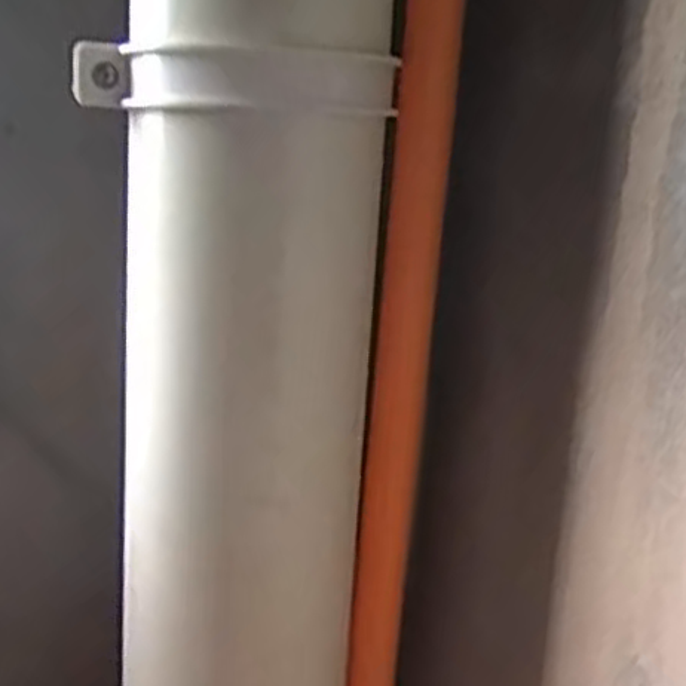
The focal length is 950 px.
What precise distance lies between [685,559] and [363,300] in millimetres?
185

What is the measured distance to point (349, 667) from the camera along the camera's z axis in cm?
46.0

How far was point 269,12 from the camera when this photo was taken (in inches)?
14.92

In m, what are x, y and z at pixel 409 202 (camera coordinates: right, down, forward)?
(0.030, -0.064, 0.434)

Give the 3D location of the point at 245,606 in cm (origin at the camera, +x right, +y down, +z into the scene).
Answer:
(-4.3, 11.7, 41.7)

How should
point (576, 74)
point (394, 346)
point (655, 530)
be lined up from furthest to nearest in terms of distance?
point (394, 346) > point (576, 74) > point (655, 530)

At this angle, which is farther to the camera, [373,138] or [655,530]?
[373,138]

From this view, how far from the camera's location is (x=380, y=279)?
446mm

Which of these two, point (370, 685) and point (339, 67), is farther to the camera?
point (370, 685)

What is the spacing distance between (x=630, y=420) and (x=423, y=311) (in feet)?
0.39

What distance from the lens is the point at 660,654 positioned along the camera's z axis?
0.35 m

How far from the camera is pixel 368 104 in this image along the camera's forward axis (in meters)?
0.42

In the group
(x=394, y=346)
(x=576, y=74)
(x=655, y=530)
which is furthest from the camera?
(x=394, y=346)

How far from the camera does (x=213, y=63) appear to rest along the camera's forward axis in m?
0.36

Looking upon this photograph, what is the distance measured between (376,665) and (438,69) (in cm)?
28.9

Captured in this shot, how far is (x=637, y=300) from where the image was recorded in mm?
361

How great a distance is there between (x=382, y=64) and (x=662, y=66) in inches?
4.82

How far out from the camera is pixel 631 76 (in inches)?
14.52

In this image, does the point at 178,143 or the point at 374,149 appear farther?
the point at 374,149

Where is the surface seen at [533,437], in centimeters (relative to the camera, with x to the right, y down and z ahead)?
(8.8, 4.3, 43.1)

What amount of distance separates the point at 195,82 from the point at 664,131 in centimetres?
17.6

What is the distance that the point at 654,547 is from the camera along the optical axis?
1.161 ft

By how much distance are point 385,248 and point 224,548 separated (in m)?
0.15
